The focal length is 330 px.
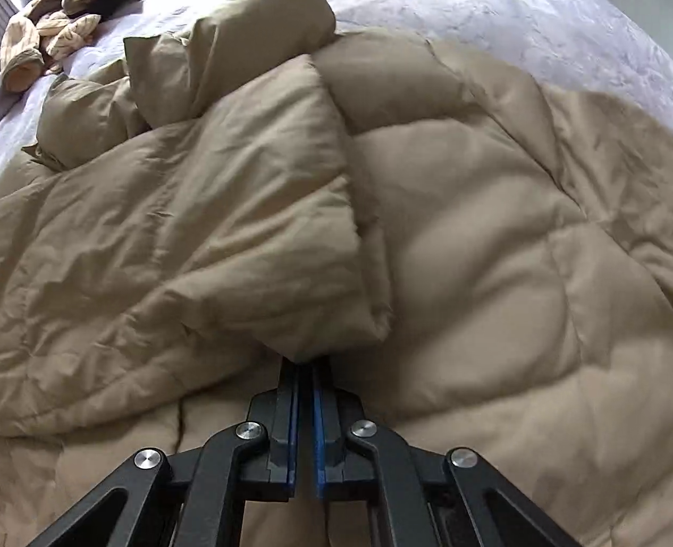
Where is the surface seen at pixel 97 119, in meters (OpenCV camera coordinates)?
(-0.149, -0.102, 0.152)

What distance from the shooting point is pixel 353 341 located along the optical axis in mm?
95

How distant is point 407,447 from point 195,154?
0.138 metres

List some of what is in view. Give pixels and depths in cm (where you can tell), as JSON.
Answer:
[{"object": "striped clothes", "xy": [66, 17]}, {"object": "sleeve", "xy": [249, 187], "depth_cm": 10.8}, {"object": "bedspread", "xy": [523, 1]}, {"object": "coat", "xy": [204, 218], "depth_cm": 11.0}]

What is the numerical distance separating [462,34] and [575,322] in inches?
9.72

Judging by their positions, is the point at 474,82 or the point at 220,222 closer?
the point at 220,222

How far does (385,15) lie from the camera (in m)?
0.228

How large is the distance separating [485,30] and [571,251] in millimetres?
237

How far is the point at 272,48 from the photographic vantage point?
150 millimetres

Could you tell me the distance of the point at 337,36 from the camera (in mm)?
163

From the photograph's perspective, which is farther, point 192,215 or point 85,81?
point 85,81

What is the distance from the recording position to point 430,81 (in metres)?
0.143

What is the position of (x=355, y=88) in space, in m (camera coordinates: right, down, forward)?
(0.012, -0.094, 0.148)

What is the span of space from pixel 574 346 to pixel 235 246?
125 millimetres

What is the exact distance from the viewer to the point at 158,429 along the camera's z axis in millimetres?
100

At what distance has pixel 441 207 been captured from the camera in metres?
0.126

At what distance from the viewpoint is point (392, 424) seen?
0.101 m

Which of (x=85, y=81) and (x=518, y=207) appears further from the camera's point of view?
(x=85, y=81)
